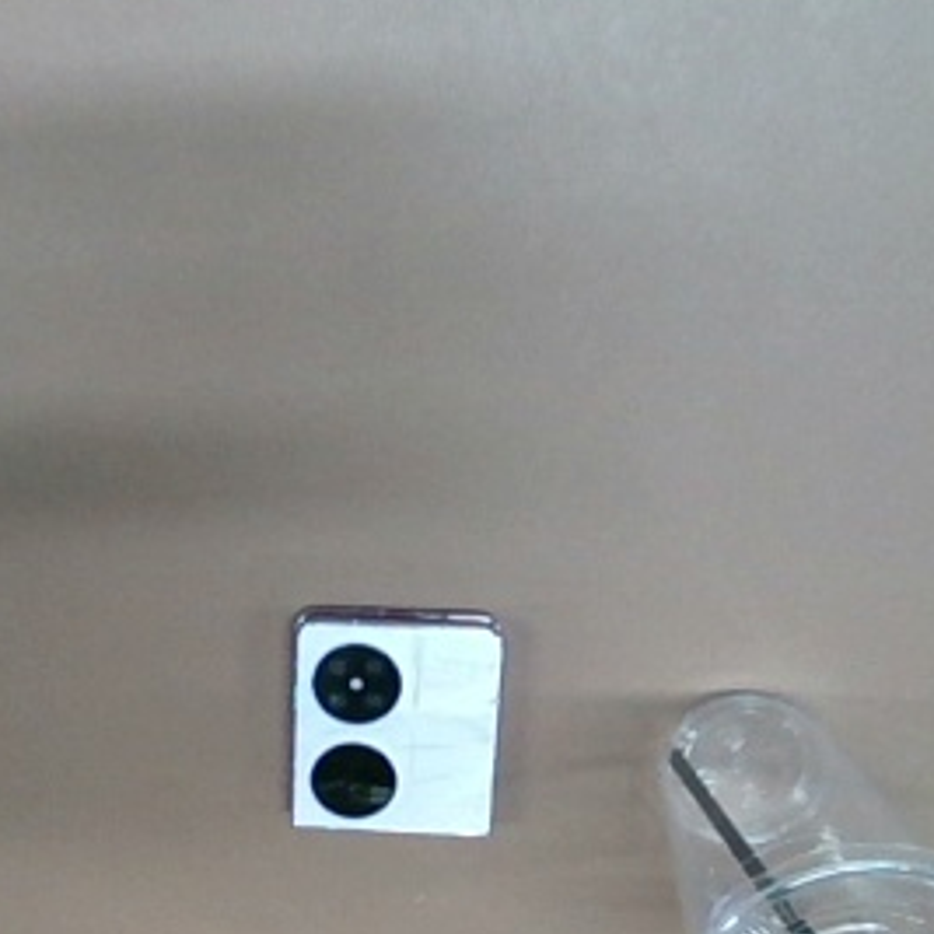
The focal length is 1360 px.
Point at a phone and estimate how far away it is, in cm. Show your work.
Location: (397, 683)
Edge pixels: (291, 717), (497, 724)
Size in pixels = √((497 − 291)² + (724 − 717)²) = 206 px
Physical size ≈ 7.5 cm
Depth = focal length × physical size ÷ size in pixels = 1360 × 7.5 ÷ 206 = 49.5 cm
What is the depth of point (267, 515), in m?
0.487
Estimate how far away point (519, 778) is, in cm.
51.4
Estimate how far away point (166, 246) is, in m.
0.459
